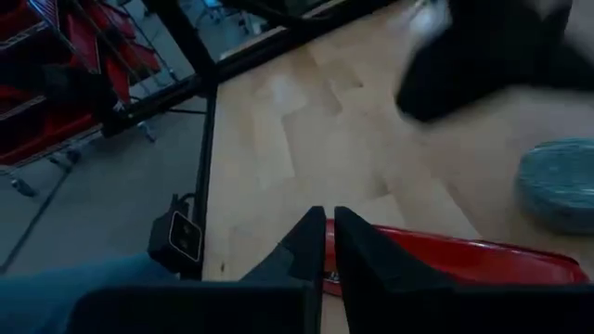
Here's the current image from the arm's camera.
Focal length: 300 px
How far away does the surface at (277, 189) sit from the point where this was shot? -> Approximately 350 mm
how far away is the surface at (232, 26) from the camera in this shot -> Approximately 2988 mm
Can you tell me which is farther away, the surface at (380, 257) or the surface at (456, 229)? -> The surface at (456, 229)
